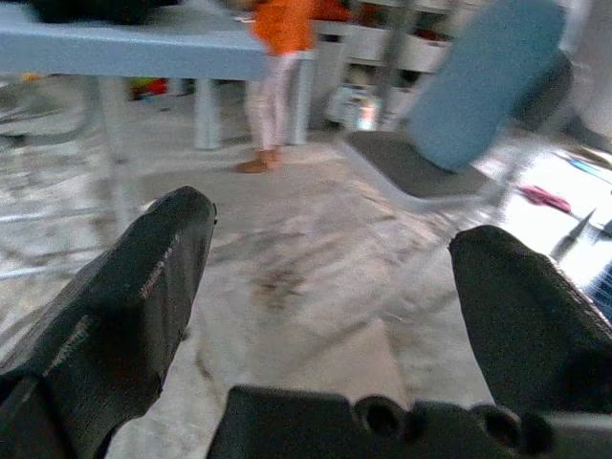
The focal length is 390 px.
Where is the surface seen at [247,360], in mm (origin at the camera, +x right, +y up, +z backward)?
(-135, -313, -914)

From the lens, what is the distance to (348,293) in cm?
112.6

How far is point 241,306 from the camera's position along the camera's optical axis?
1.029 m

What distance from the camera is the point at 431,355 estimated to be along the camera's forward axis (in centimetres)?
100.2

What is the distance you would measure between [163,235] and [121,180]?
36.04 inches

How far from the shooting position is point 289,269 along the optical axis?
3.818 feet

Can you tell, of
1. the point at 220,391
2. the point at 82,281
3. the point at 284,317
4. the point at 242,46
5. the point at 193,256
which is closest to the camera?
the point at 82,281

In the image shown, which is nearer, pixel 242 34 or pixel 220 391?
pixel 242 34

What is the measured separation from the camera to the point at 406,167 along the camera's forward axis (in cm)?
94.3

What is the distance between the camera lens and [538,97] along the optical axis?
88.8cm

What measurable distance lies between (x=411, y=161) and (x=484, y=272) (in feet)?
3.062

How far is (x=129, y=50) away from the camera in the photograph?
444 millimetres

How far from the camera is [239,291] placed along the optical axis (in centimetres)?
106.9

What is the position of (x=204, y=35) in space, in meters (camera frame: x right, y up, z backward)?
(-0.128, 0.243, -0.493)

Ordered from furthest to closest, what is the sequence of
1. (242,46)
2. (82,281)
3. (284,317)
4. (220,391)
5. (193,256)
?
(284,317), (220,391), (242,46), (193,256), (82,281)

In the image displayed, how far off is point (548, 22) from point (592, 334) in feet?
3.445

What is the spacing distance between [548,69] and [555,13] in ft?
0.394

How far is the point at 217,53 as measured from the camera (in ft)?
1.583

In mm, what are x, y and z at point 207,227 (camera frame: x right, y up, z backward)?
(-24, 0, -95)

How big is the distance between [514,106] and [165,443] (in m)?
1.042

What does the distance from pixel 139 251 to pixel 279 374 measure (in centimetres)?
89.7

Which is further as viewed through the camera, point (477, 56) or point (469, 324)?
point (477, 56)

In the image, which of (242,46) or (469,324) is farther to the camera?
(242,46)
